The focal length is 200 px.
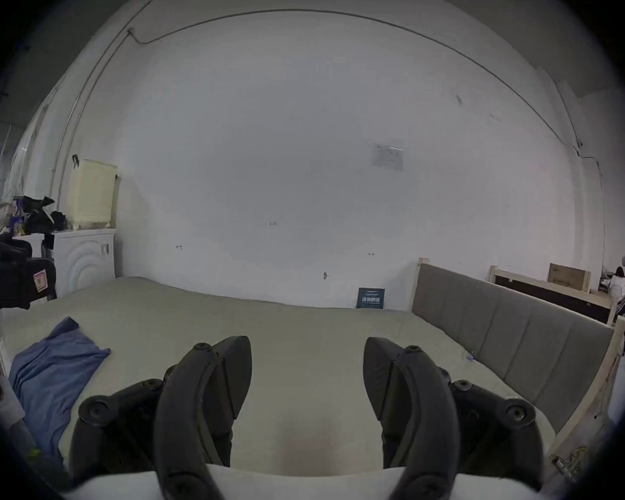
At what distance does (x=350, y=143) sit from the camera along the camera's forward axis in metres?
1.135

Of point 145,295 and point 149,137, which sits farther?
point 149,137

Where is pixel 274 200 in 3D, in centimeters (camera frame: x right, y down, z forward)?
(-22.2, -29.1, 114.4)

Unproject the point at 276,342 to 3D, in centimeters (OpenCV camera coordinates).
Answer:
(-13.8, 35.5, 71.1)

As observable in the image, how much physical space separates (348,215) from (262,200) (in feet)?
1.718

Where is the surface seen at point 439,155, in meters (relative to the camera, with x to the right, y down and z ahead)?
(0.909, -0.680, 1.151)

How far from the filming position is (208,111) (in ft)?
3.508

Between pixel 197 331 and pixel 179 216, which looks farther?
pixel 179 216

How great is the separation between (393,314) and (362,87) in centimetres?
154.2

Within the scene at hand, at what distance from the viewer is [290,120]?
1106mm

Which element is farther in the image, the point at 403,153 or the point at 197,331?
the point at 403,153

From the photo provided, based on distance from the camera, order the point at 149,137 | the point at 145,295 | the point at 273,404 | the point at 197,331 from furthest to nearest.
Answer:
the point at 149,137 → the point at 145,295 → the point at 197,331 → the point at 273,404

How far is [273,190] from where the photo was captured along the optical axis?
1.139m

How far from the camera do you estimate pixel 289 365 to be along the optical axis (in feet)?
1.876

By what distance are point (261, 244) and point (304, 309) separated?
1.484 feet

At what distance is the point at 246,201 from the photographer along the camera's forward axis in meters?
1.137

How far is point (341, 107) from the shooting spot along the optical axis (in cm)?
110.9

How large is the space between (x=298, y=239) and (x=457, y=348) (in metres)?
0.978

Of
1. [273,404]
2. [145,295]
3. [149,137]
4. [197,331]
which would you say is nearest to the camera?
[273,404]

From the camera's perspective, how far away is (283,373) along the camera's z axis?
20.74 inches

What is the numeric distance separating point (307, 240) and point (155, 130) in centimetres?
149.1

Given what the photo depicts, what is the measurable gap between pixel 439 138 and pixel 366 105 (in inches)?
22.99

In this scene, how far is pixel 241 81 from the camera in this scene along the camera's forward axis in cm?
105.2
